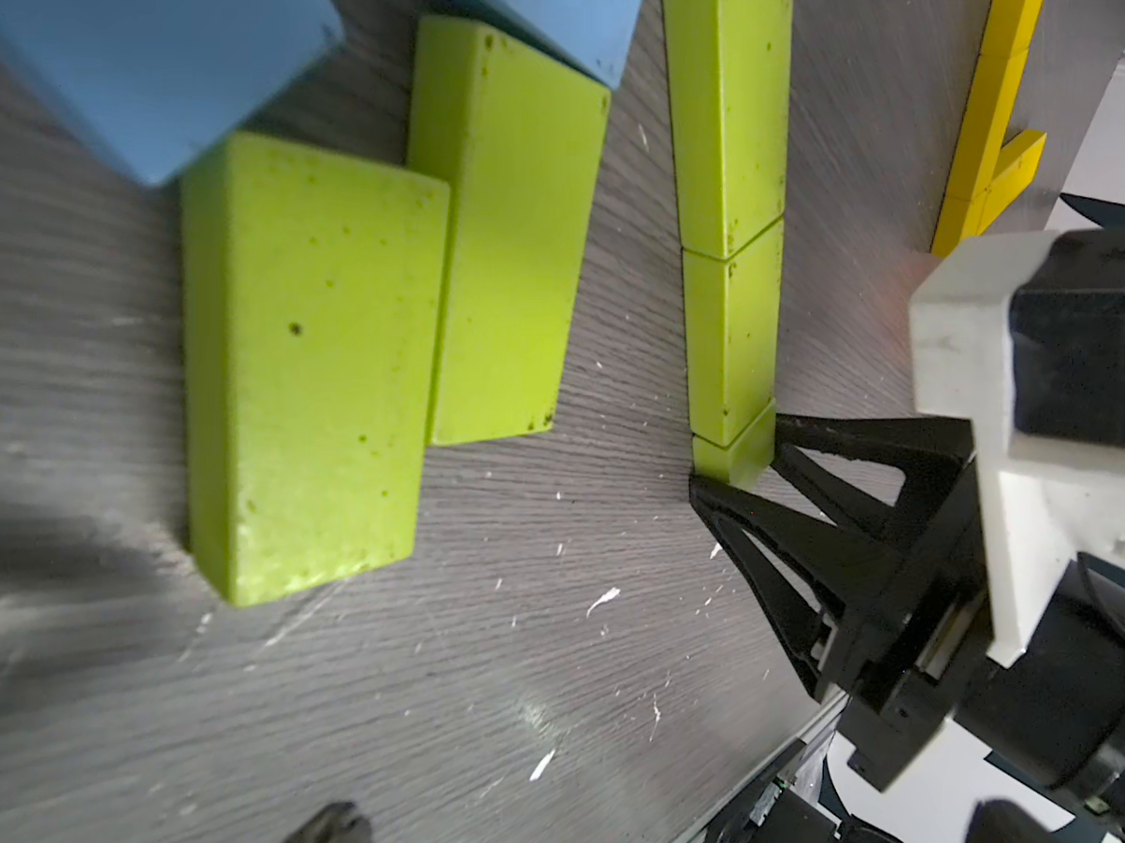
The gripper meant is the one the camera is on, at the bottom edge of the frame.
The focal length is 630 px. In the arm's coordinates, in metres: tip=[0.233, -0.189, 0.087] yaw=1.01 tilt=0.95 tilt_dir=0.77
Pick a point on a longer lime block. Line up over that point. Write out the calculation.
Longer lime block: at (313, 233)
Going straight down, the gripper lands at: (374, 611)
Error right in the image: about 0.005 m, after correcting for the viewing angle (in raw pixels, the point is left of the landing spot)
Error up in the image: about 0.073 m
Image right, in the arm's axes = (cos(yaw), sin(yaw)) = (cos(1.01), sin(1.01)) = (0.532, 0.847)
Image up, in the arm's axes = (-sin(yaw), cos(yaw)) = (-0.847, 0.532)
Move = error right * image right + error up * image up = 0.005 * (0.532, 0.847) + 0.073 * (-0.847, 0.532) = (-0.059, 0.043) m
Target = tip + move = (0.233, -0.189) + (-0.059, 0.043) = (0.174, -0.146) m
Length of the move = sqrt((-0.059)^2 + 0.043^2) = 0.073 m
Lined up already (within 0.02 m)? 0.073 >= 0.02, so no
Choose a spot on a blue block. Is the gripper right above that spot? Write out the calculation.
Blue block: at (157, 42)
Going straight down, the gripper lands at: (374, 611)
Error right in the image: about -0.004 m
Error up in the image: about 0.093 m
Image right, in the arm's axes = (cos(yaw), sin(yaw)) = (cos(1.01), sin(1.01)) = (0.532, 0.847)
Image up, in the arm's axes = (-sin(yaw), cos(yaw)) = (-0.847, 0.532)
Move = error right * image right + error up * image up = -0.004 * (0.532, 0.847) + 0.093 * (-0.847, 0.532) = (-0.081, 0.046) m
Target = tip + move = (0.233, -0.189) + (-0.081, 0.046) = (0.152, -0.143) m
Length of the move = sqrt((-0.081)^2 + 0.046^2) = 0.093 m
Lined up (within 0.02 m)? 0.093 >= 0.02, so no
